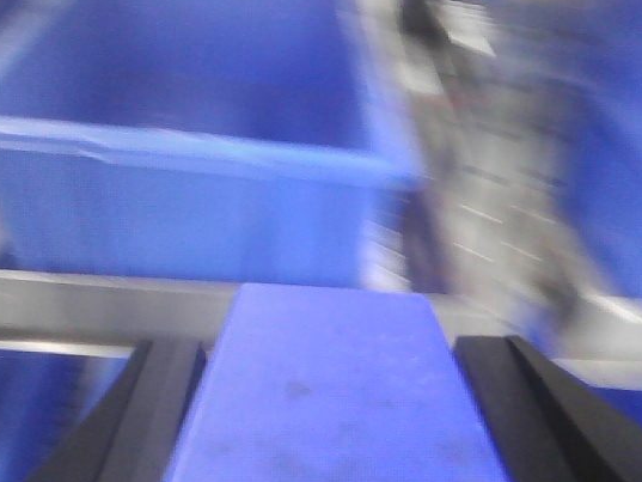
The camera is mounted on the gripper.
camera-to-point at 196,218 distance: 50.4 centimetres
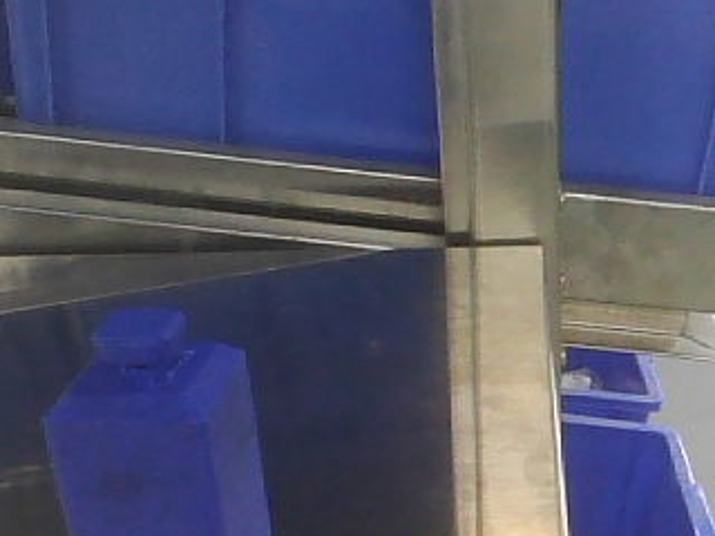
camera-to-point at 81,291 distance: 58.7 centimetres
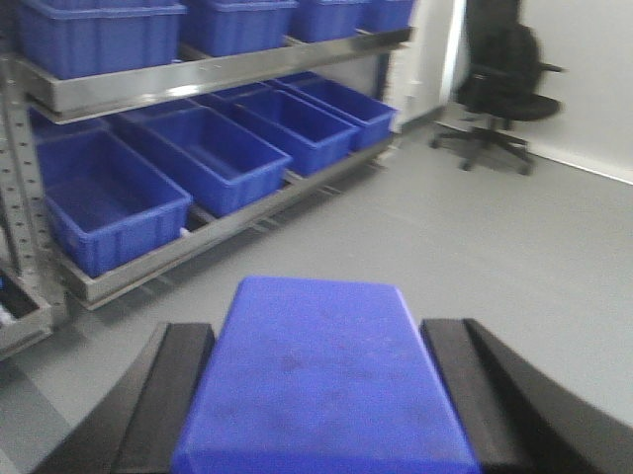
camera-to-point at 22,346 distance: 131.6 centimetres
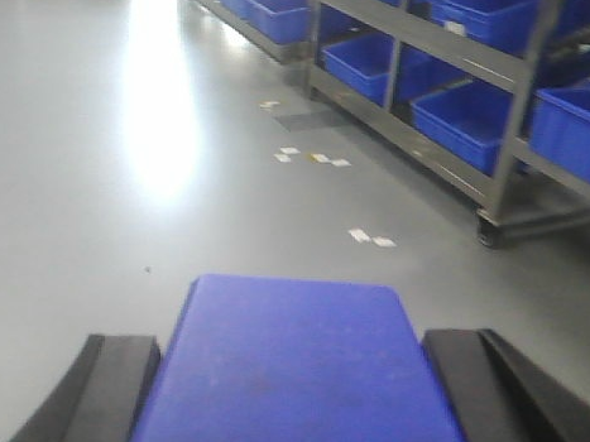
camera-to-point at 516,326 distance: 170.4 centimetres
